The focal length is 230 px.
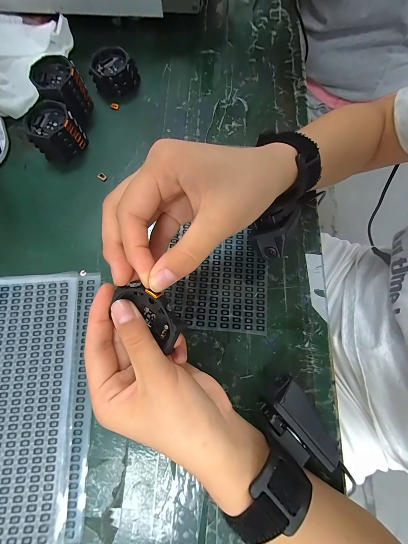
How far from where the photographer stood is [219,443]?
141 mm

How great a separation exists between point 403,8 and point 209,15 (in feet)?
0.89

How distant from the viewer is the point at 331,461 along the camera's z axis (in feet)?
0.58

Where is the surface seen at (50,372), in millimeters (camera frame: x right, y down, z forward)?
(-143, 93, 216)

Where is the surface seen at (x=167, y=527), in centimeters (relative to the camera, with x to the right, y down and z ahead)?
(-3.0, 20.9, 18.9)

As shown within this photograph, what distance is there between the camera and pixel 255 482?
0.14 meters

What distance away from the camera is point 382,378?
12.94 inches

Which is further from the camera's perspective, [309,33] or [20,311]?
[309,33]

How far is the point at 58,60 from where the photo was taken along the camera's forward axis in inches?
10.92

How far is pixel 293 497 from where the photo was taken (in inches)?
5.55

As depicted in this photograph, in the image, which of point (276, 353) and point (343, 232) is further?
point (343, 232)

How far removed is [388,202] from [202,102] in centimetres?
100.9

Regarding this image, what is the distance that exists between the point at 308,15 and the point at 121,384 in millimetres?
587

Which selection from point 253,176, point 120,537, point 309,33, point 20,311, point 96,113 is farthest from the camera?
point 309,33

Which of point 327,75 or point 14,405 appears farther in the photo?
point 327,75

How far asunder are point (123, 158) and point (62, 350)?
0.756ft

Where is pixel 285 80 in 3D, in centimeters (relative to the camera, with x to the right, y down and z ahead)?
(11.5, -27.1, 32.7)

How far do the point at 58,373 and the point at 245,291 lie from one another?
195 mm

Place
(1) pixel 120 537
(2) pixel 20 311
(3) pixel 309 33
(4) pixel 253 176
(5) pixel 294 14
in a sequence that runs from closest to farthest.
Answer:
1. (4) pixel 253 176
2. (1) pixel 120 537
3. (2) pixel 20 311
4. (5) pixel 294 14
5. (3) pixel 309 33

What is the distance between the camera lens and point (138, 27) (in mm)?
350

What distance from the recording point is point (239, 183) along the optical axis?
13.9 cm

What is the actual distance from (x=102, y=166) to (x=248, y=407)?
0.32 meters

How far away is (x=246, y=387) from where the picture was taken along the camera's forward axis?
0.22m
